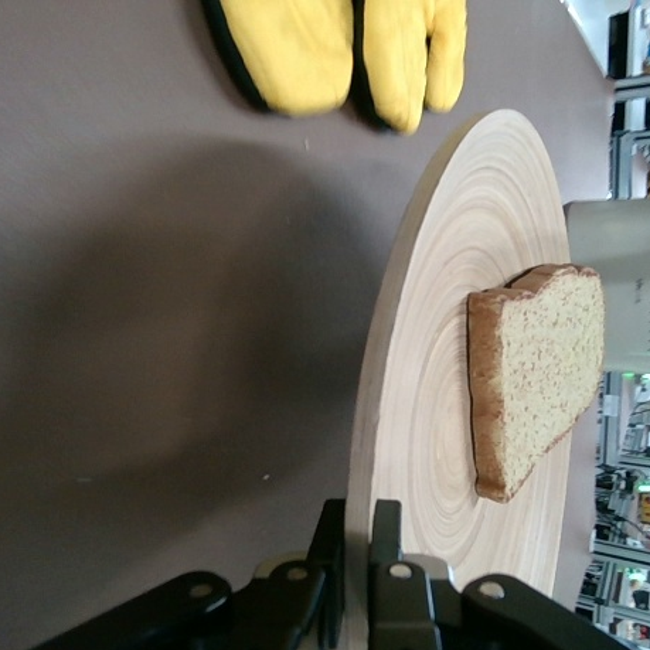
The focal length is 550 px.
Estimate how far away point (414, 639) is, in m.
0.089
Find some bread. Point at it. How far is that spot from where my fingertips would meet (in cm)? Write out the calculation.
Where the fingertips would meet: pixel (360, 553), depth ≈ 16.4 cm
Bread: pixel (534, 332), depth ≈ 29.8 cm
Ahead = object depth - fingertip depth = 29.8 - 16.4 = 13.4 cm
Right of the fingertips ≈ 8.6 cm
Down from the fingertips ≈ -7.0 cm
Total distance = √(ahead² + right² + down²) = √(13.4² + 8.6² + (-7.0)²) = 17.4 cm
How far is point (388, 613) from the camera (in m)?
0.099
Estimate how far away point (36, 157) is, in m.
0.157
